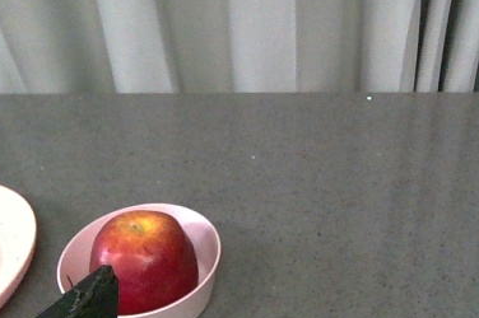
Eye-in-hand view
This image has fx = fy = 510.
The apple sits 271 millimetres from the gripper's fingertips.
